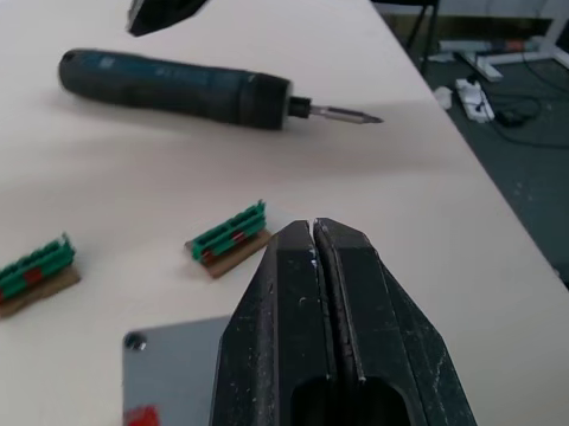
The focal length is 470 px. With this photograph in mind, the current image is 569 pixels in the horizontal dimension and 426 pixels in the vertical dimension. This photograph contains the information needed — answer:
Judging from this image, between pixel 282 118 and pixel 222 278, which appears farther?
pixel 282 118

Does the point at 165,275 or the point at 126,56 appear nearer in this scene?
the point at 165,275

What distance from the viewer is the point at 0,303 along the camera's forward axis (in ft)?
0.71

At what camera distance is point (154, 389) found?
14.5 centimetres

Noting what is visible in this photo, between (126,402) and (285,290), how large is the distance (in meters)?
0.10

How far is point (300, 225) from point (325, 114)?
252mm

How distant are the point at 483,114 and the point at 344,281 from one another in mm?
1504

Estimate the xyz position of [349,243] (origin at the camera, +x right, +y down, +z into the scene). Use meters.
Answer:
(0.011, 0.005, 0.081)

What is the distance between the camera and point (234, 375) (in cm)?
6.1

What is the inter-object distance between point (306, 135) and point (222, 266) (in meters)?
0.12

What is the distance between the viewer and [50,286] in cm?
22.5

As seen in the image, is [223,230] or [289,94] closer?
[223,230]

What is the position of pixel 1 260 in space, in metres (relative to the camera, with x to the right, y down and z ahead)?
(-0.146, 0.025, 0.235)

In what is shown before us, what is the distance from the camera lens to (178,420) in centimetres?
14.0

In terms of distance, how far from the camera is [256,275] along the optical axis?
0.08 meters

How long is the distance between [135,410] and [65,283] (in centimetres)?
11.1

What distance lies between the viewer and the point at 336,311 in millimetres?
66

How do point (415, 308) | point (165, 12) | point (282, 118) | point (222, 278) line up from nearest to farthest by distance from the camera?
1. point (415, 308)
2. point (165, 12)
3. point (222, 278)
4. point (282, 118)

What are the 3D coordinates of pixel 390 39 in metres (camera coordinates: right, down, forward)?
(0.099, -0.162, 0.432)

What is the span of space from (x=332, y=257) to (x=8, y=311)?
0.20 m

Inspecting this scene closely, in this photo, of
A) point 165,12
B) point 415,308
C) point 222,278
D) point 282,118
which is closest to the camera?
point 415,308

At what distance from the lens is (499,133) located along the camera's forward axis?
1381 millimetres

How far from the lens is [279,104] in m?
0.30
